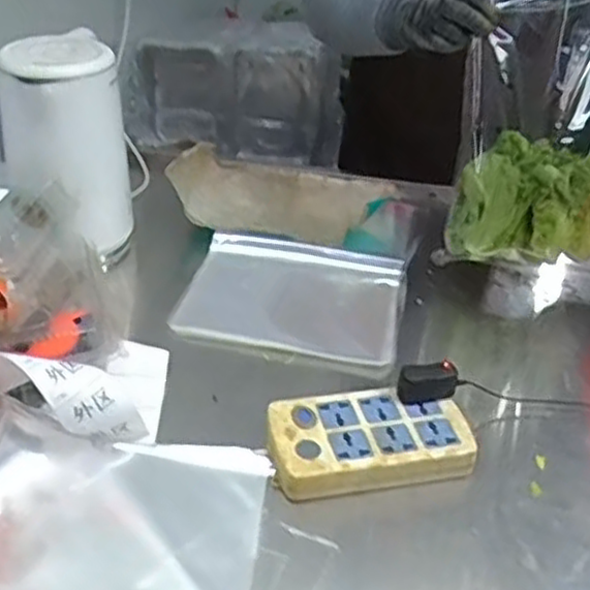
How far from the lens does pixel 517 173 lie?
837mm

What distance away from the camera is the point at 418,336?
89.8cm

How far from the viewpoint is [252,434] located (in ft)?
2.415

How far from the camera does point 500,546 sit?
642mm

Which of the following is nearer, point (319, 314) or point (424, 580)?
point (424, 580)

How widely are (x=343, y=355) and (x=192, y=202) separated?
31.4cm

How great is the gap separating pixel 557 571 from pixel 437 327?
345 mm

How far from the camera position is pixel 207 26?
77.98 inches

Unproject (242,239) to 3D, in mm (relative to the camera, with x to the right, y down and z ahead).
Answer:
(-68, -72, 979)

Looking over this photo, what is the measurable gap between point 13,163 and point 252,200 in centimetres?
35.6

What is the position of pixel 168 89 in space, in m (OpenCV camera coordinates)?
(-0.232, -0.378, 1.380)

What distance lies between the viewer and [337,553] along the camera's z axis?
625 millimetres

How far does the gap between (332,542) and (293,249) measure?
1.381 feet

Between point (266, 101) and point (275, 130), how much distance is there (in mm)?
60

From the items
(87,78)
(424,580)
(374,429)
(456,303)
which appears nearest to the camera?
(424,580)

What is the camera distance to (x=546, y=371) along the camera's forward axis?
2.793 feet

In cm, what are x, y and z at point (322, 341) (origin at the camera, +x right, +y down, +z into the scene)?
(3.1, 5.1, 84.8)

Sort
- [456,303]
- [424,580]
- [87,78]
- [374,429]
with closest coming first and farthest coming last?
[424,580] → [374,429] → [87,78] → [456,303]

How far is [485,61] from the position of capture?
33.25 inches

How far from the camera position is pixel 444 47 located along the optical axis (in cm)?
84.7

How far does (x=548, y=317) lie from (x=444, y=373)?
0.816ft

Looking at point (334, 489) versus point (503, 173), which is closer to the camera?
point (334, 489)

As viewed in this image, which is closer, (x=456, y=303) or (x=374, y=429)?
(x=374, y=429)
